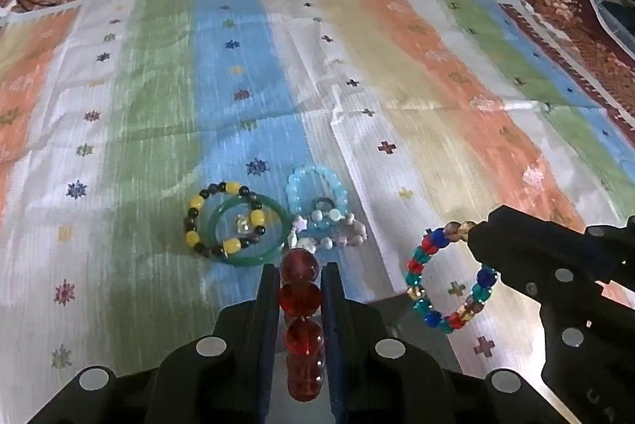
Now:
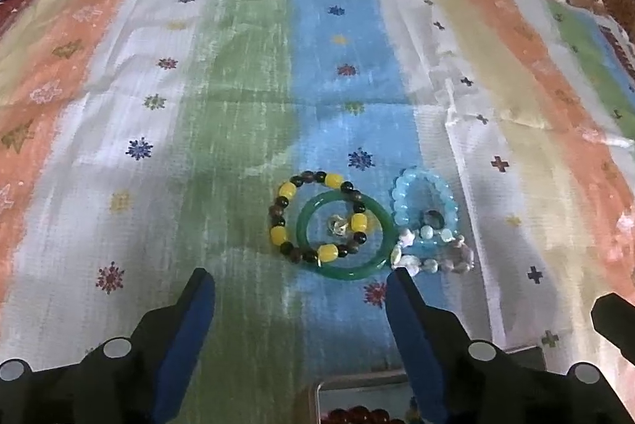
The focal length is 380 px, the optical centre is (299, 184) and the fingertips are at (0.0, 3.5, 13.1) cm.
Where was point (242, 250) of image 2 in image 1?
[165, 255]
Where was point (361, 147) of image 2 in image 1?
[257, 157]
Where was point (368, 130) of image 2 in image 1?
[262, 141]
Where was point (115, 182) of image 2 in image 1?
[60, 219]
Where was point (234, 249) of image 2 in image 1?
[158, 255]
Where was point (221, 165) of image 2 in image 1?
[142, 192]
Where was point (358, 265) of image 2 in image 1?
[262, 252]
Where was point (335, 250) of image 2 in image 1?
[238, 243]
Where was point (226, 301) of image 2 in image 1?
[155, 297]
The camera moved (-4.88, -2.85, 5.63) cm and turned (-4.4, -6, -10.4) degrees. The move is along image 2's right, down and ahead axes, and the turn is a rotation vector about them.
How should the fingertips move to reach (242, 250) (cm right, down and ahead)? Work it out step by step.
Match in image 1: (165, 255)
Lens distortion: small
Without the rotation = (165, 255) rotated by (4.4, 6, 10.4) degrees = (202, 203)
Shift in y = 203 - 250 = -47 px
Pixels from centre = 203 - 184 = 19 px
Depth = (focal length * move down - pixels from centre * move ahead) / shift = (380 * (-2.85) - 19 * 5.63) / (-47) = (-1083 - 106.97) / (-47) = -1189.97 / (-47) = 25.3 cm
Right of the camera = (x - centre x) * depth / focal length = (242 - 299) * 25.3 / 380 = -3.8 cm
Down from the camera = (y - centre y) * depth / focal length = (250 - 184) * 25.3 / 380 = 4.4 cm
Offset = (right, down, depth) - fingertips = (-3.8, 4.4, 25.3) - (0.0, 3.5, 13.1) = (-3.8, 0.9, 12.2) cm
Between the fingers? no
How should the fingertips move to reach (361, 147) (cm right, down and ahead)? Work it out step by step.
Match in image 1: (257, 157)
Lens distortion: small
Without the rotation = (257, 157) rotated by (4.4, 6, 10.4) degrees = (305, 124)
Shift in x = 305 - 361 = -56 px
Pixels from centre = 305 - 299 = 6 px
Depth = (focal length * move right - pixels from centre * move ahead) / shift = (380 * (-4.88) - 6 * 5.63) / (-56) = (-1854.4 - 33.78) / (-56) = -1888.18 / (-56) = 33.7 cm
Right of the camera = (x - centre x) * depth / focal length = (361 - 299) * 33.7 / 380 = 5.5 cm
Down from the camera = (y - centre y) * depth / focal length = (147 - 184) * 33.7 / 380 = -3.3 cm
Offset = (right, down, depth) - fingertips = (5.5, -3.3, 33.7) - (0.0, 3.5, 13.1) = (5.5, -6.8, 20.6) cm
Between the fingers? no
